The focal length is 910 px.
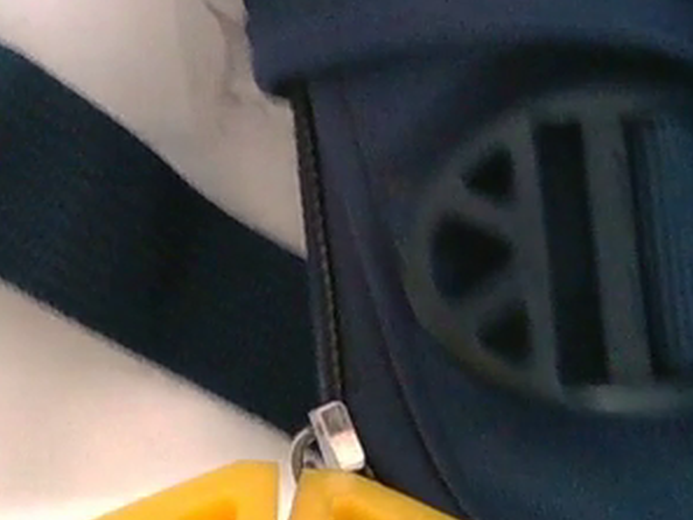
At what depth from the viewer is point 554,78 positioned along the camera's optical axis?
9.8cm

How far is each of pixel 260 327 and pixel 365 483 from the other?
0.050 meters

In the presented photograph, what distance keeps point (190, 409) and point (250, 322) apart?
0.015 metres

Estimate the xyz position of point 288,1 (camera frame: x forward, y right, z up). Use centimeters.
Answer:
(9.9, -0.6, 2.8)

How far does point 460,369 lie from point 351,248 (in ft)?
0.058

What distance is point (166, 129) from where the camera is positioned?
0.436 ft

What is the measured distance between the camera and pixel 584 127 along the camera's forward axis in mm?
97

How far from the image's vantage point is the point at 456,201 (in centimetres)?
9.6

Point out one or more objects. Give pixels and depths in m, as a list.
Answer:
- navy strap (29, 225): 0.121 m
- round dark buckle (577, 262): 0.097 m

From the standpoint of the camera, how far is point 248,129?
136 millimetres

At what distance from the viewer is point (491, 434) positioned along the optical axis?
0.097m

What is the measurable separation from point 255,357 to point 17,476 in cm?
3.7

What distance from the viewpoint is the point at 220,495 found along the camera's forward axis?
0.082 meters

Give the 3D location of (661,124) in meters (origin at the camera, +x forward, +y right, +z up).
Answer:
(0.098, 0.033, 0.014)

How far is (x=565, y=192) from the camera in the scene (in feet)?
0.319

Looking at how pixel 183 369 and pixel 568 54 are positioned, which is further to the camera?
pixel 183 369
